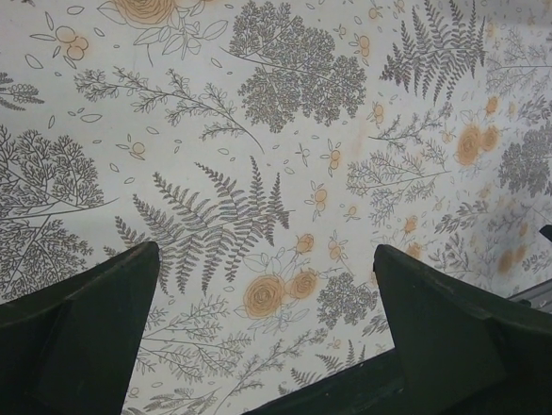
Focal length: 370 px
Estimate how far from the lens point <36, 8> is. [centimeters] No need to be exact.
19 centimeters

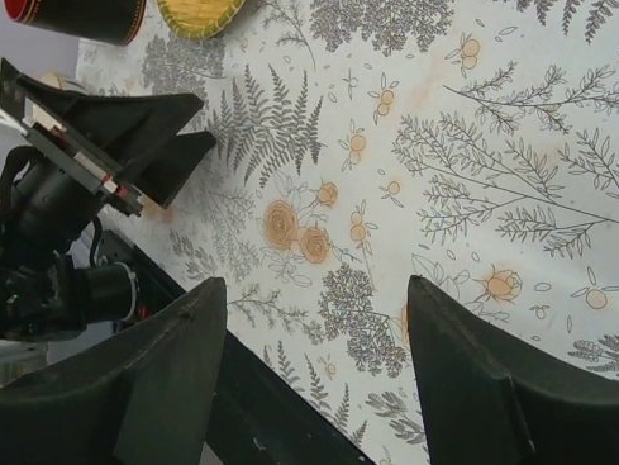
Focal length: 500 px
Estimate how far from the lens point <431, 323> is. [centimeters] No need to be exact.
12 centimeters

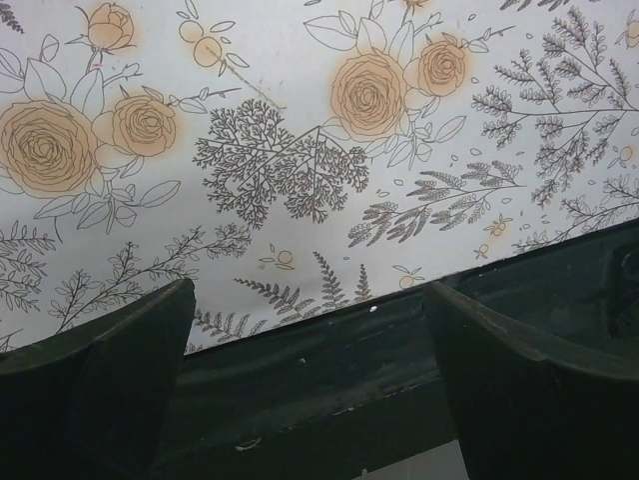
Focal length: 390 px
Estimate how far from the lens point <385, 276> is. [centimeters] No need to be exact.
22 centimeters

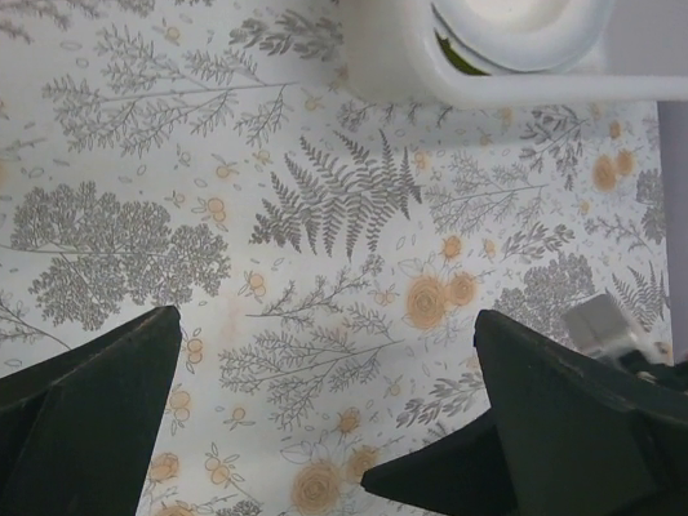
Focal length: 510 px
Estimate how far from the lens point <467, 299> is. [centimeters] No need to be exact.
46 centimeters

